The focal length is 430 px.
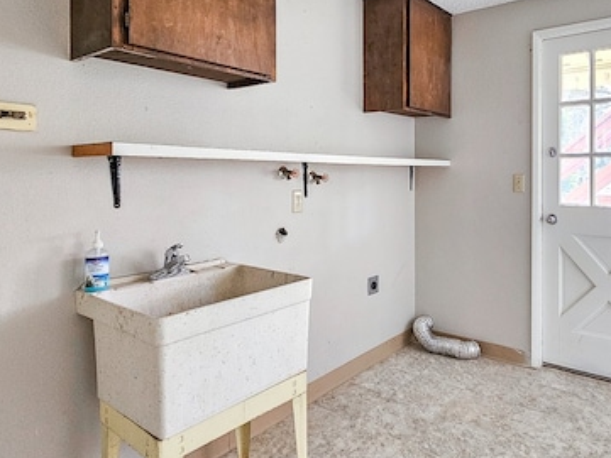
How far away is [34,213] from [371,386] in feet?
6.01

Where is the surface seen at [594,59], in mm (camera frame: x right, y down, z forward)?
(1669, -972, 2080)

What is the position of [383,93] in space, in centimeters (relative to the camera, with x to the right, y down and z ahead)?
(48, -82, 244)

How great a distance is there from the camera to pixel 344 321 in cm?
260

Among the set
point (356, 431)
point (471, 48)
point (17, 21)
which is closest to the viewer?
point (17, 21)

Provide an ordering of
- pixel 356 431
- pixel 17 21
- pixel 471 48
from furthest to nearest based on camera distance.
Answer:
pixel 471 48 > pixel 356 431 > pixel 17 21

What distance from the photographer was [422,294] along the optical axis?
10.0ft

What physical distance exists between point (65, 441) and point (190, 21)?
4.79 feet

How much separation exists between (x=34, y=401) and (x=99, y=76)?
1082mm

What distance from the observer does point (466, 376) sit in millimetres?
2539

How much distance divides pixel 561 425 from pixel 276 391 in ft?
4.68

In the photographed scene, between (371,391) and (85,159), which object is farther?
(371,391)

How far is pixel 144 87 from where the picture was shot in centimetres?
175

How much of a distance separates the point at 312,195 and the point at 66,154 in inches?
43.5

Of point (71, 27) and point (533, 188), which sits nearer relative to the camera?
point (71, 27)

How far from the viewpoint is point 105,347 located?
1.55m

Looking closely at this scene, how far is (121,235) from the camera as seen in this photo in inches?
68.7

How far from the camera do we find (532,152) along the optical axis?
7.79ft

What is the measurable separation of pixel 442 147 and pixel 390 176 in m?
0.44

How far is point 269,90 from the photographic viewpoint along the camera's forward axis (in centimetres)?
212

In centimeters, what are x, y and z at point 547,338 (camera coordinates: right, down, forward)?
(152, 68, 250)

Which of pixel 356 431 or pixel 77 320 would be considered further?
pixel 356 431

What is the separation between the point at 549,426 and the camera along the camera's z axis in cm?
197
